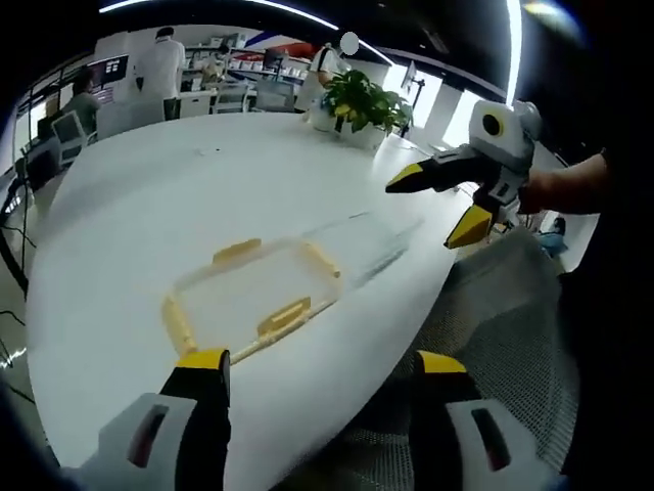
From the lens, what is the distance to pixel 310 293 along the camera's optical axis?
246 mm

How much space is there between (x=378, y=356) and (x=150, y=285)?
0.268m

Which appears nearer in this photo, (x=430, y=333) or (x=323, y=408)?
(x=323, y=408)

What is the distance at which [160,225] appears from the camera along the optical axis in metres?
0.254

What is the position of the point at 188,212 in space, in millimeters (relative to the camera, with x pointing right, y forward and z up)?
(-216, 290, 63)

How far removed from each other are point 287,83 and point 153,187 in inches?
103.94

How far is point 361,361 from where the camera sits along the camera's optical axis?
19.9 centimetres

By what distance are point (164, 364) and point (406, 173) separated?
0.309 m

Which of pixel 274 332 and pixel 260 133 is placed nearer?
pixel 274 332

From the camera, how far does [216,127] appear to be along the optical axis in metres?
0.664

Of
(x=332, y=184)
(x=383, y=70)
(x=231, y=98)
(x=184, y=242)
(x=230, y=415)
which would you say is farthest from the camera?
(x=383, y=70)

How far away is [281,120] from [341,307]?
1.024 metres

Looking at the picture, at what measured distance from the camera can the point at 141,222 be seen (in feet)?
0.804

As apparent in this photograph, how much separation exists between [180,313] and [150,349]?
0.053 metres

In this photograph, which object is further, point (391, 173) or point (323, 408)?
point (391, 173)

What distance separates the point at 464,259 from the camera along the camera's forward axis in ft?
1.314

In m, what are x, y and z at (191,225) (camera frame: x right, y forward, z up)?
(-0.195, 0.271, 0.039)

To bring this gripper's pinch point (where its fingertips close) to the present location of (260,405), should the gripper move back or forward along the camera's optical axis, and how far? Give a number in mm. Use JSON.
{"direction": "forward", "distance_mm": 20}

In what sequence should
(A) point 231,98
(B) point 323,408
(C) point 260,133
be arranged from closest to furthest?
(B) point 323,408
(C) point 260,133
(A) point 231,98

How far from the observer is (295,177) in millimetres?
455

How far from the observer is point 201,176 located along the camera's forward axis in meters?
0.374

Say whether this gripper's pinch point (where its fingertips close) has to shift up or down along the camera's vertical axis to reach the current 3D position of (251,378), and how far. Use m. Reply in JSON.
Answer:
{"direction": "down", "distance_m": 0.061}

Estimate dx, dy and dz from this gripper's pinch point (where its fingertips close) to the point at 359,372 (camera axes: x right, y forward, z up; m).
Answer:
(0.036, 0.065, -0.069)

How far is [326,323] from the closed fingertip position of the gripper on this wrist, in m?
0.102

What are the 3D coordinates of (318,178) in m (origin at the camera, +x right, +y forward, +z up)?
(-0.016, 0.482, 0.171)

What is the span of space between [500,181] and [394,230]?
0.811 ft

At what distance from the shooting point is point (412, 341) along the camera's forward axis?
0.232 meters
